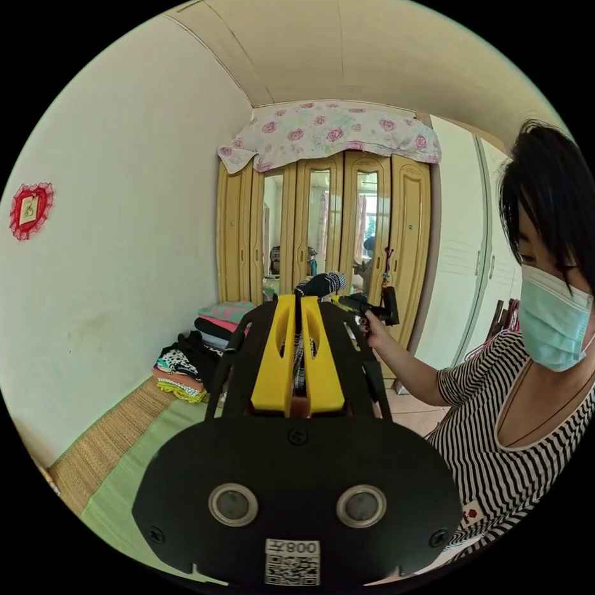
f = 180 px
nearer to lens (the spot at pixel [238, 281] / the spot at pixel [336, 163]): spot at pixel [336, 163]
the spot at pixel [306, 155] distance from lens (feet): 5.2
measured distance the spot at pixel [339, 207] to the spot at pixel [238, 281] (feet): 5.1
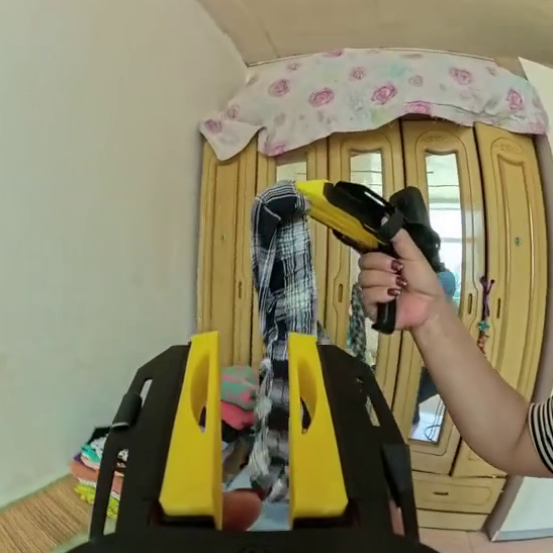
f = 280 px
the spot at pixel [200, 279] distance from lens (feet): 7.7
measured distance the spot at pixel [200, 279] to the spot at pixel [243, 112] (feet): 4.9
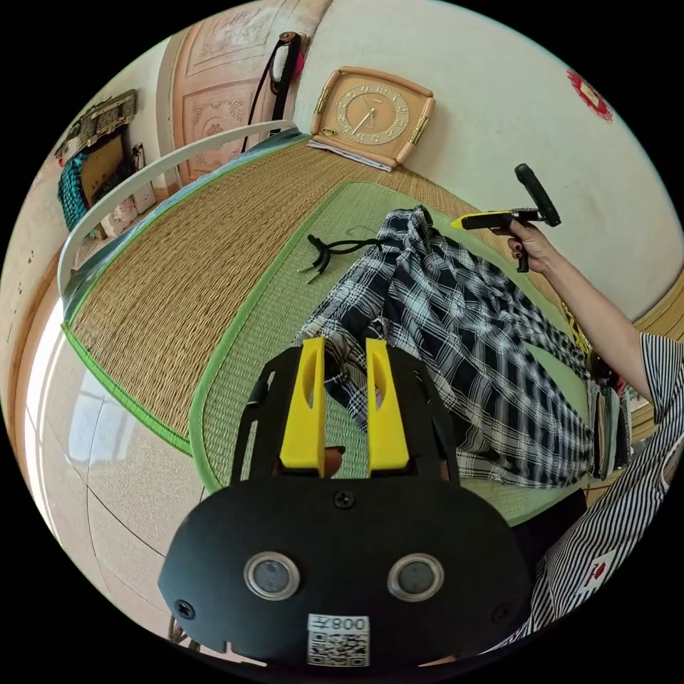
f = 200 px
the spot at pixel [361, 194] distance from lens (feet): 1.5
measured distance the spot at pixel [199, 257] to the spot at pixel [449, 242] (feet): 1.7
